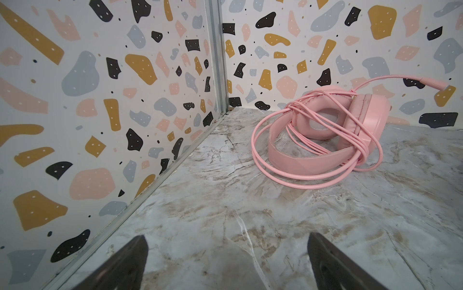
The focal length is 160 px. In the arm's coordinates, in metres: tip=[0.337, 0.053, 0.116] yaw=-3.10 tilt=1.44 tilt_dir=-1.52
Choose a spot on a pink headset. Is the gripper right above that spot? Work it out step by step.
Pink headset: pixel (359, 125)
Going straight down, the gripper lands: below the image
Gap right in the image ≈ 0.196 m
Gap up in the image ≈ 0.169 m
Image right, in the arm's axes = (cos(yaw), sin(yaw)) = (cos(-3.10), sin(-3.10)) = (-0.999, -0.042)
Image up, in the arm's axes = (-sin(yaw), cos(yaw)) = (0.042, -0.999)
Move = gap right * image right + gap up * image up = 0.196 * (-0.999, -0.042) + 0.169 * (0.042, -0.999) = (-0.189, -0.177) m
Target = tip + move = (0.337, 0.053) + (-0.189, -0.177) = (0.148, -0.124) m
Length of the move = sqrt((-0.189)^2 + (-0.177)^2) = 0.259 m
Lined up (within 0.02 m)? 0.259 >= 0.02, so no
